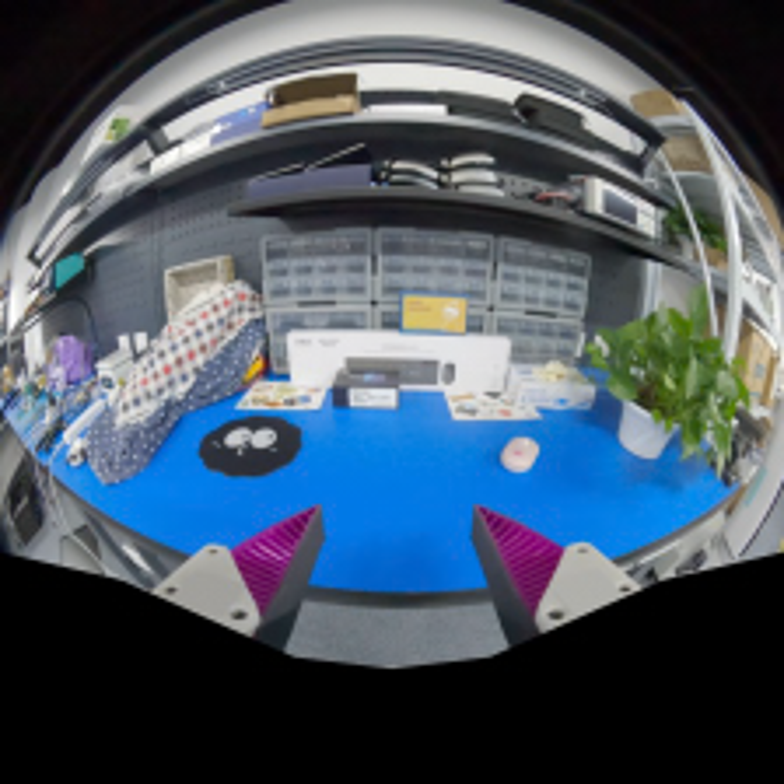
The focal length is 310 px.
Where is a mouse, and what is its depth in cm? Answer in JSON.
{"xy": [519, 456], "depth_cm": 46.5}
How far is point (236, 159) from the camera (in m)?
0.653
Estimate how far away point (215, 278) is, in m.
0.837
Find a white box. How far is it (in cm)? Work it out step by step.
Position in the image: (425, 362)
Opposite edges: (287, 356), (504, 364)
Size in the image = √((504 − 287)² + (364 − 356)²) = 217 px
Actual size ≈ 53.5 cm
Distance from the camera = focal length × actual size ÷ size in the image = 310 × 53.5 ÷ 217 = 76.4 cm
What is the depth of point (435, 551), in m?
0.343
